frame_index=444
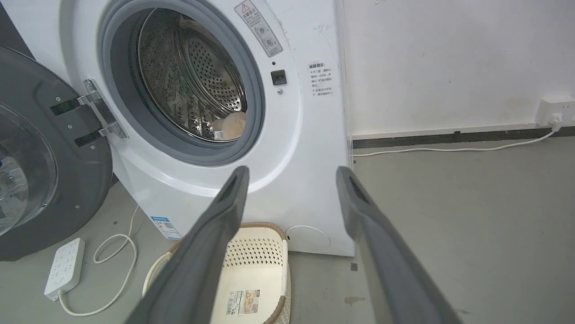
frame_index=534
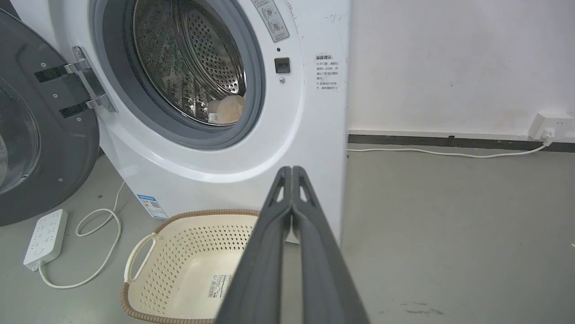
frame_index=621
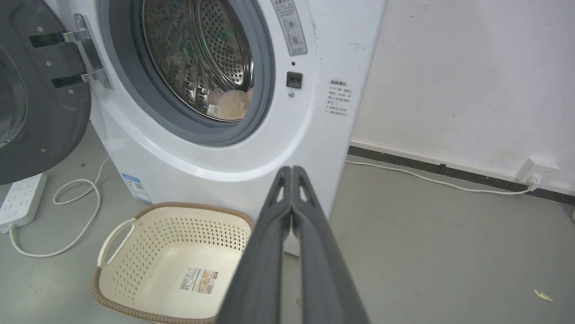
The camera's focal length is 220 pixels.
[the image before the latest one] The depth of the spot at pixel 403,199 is 0.70m.
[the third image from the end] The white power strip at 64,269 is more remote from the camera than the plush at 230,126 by 0.13m.
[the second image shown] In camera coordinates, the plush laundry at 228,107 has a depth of 0.56m.
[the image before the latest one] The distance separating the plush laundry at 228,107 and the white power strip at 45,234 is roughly 0.80m.
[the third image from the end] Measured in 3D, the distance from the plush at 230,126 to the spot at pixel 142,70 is 0.23m.
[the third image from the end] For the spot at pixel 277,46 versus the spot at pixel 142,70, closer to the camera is the spot at pixel 277,46.
